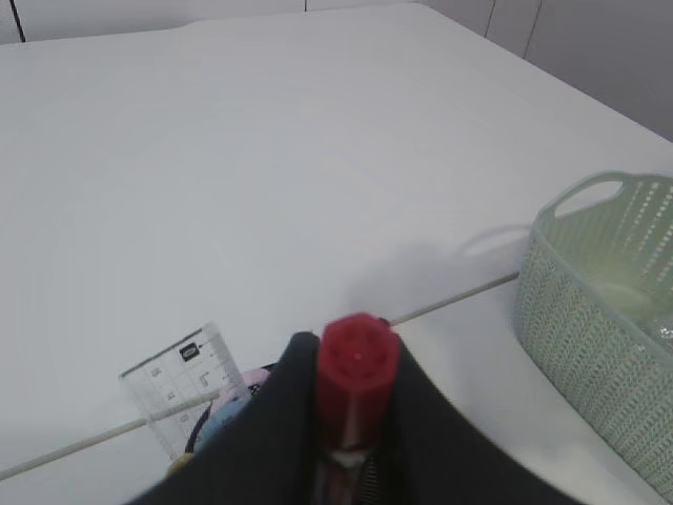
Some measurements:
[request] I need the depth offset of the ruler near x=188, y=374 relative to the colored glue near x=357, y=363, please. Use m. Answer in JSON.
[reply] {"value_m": 0.073}
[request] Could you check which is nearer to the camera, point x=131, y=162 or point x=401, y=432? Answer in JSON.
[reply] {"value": "point x=401, y=432"}
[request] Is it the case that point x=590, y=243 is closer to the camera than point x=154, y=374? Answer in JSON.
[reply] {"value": false}
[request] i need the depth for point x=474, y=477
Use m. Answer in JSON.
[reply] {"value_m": 0.066}
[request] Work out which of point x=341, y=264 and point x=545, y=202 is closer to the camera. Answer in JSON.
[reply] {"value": "point x=341, y=264"}
